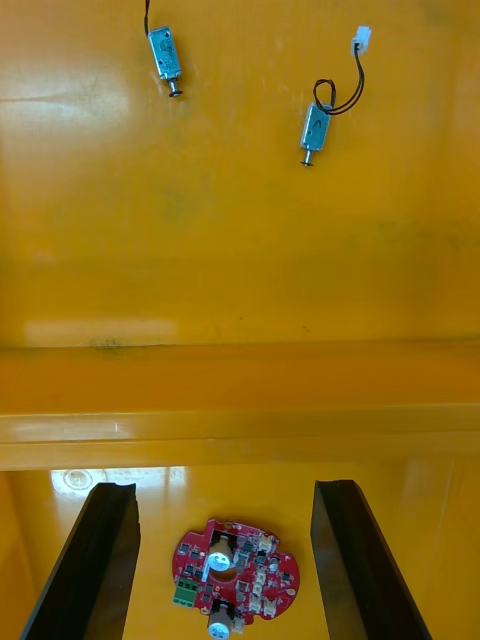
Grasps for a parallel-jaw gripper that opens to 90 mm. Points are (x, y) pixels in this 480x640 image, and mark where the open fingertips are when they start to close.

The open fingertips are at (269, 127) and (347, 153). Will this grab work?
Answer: Yes

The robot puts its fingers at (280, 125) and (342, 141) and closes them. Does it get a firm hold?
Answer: Yes

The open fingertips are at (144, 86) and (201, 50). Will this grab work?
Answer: Yes

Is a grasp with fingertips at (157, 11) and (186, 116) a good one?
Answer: Yes

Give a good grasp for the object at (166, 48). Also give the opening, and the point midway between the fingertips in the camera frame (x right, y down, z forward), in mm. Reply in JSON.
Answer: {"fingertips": [[137, 76], [202, 56]], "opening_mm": 33, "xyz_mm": [-29, -117, 187]}

